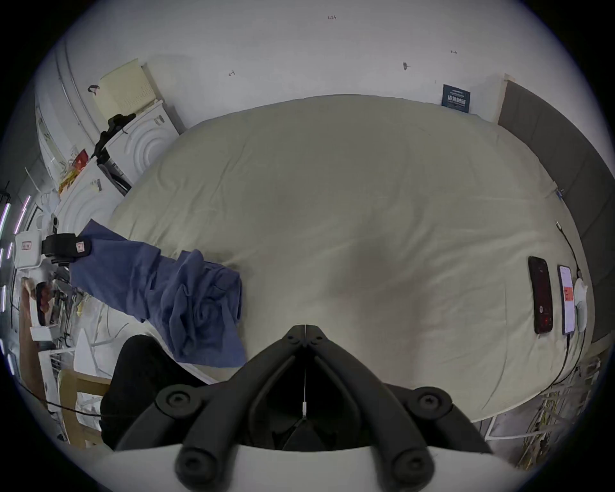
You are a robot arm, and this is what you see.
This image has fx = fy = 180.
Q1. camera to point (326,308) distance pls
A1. 22.4 centimetres.

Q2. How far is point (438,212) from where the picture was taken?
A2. 26.0 centimetres.

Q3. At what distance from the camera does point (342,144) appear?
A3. 40.5 centimetres.

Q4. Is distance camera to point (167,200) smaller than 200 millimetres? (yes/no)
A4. No.

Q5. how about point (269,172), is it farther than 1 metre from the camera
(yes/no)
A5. No.

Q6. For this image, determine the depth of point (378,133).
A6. 41.9 centimetres.

